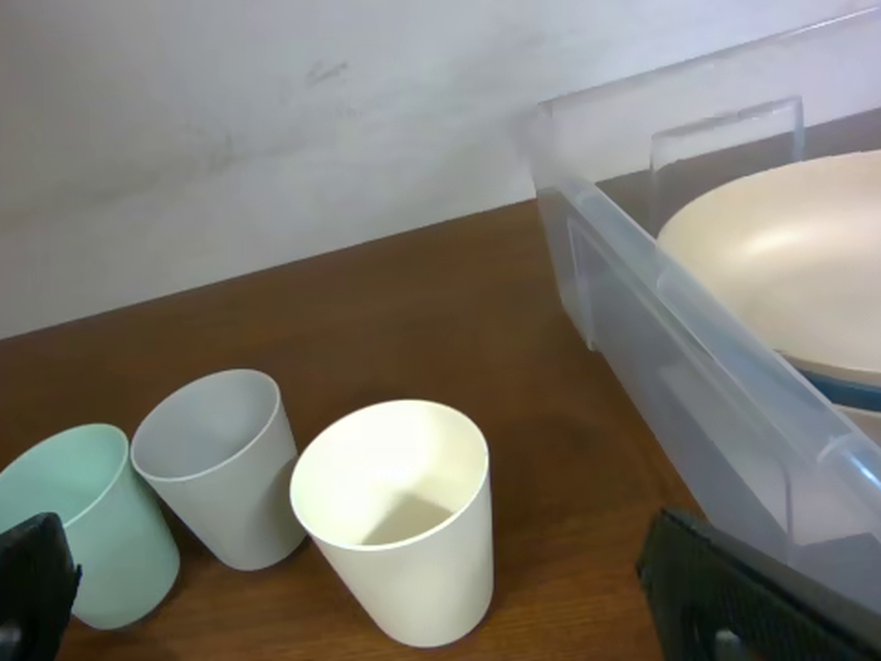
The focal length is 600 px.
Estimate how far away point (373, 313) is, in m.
0.502
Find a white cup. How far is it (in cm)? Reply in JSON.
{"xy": [211, 439], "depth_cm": 32.7}
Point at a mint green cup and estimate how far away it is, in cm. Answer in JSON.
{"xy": [70, 478], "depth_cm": 32.1}
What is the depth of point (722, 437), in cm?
20.3
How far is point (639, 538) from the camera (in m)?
0.267
